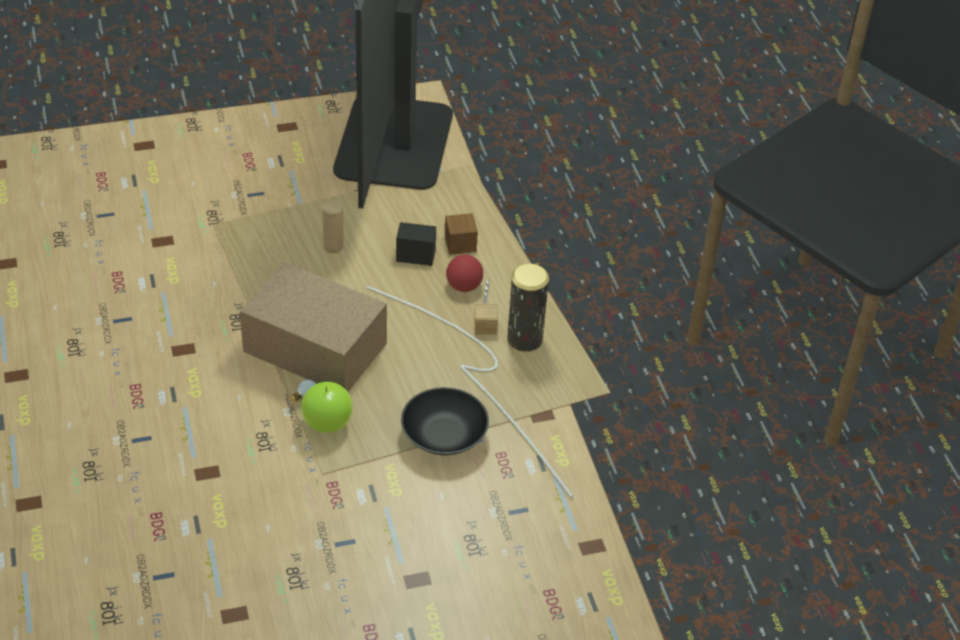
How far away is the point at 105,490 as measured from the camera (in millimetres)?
2254

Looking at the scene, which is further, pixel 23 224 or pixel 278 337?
pixel 23 224

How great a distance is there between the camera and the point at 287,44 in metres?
4.348

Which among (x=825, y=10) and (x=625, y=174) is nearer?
(x=625, y=174)

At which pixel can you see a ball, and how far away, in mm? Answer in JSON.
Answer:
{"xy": [464, 273], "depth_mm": 2505}

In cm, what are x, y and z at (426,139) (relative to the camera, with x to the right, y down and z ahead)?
(-8.8, -29.7, 278.1)

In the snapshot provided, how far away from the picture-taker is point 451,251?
8.521ft

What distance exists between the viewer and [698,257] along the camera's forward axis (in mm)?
3844

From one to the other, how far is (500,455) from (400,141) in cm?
65.5

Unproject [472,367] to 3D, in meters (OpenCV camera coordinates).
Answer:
(-0.011, 0.068, 2.432)

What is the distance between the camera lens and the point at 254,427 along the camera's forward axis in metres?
2.343

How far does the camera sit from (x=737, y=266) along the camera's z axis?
3.828 meters

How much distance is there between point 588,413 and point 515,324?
3.608 ft

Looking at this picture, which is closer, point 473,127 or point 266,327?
point 266,327

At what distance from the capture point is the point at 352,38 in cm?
437.8

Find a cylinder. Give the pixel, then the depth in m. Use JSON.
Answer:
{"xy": [333, 226], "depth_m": 2.554}

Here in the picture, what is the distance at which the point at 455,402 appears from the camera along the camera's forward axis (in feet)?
7.770

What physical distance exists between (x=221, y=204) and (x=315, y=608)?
0.788 metres

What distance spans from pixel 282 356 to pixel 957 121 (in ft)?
7.943
